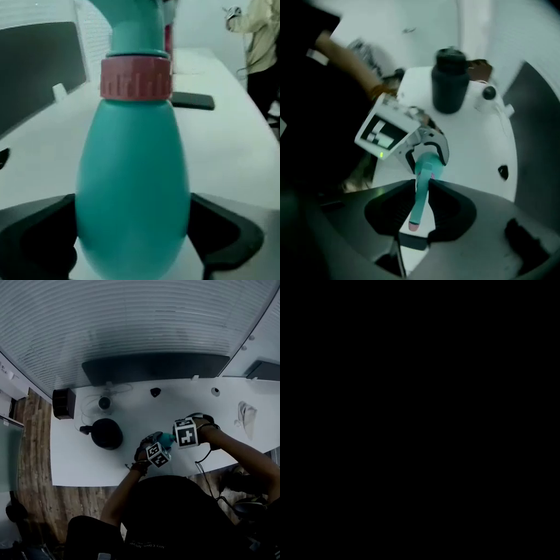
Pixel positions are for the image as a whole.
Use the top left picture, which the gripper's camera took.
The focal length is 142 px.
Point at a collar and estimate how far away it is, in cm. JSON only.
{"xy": [137, 77], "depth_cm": 5.4}
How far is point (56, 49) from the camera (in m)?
0.407
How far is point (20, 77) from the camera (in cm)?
31.4
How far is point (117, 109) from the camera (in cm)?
5.7
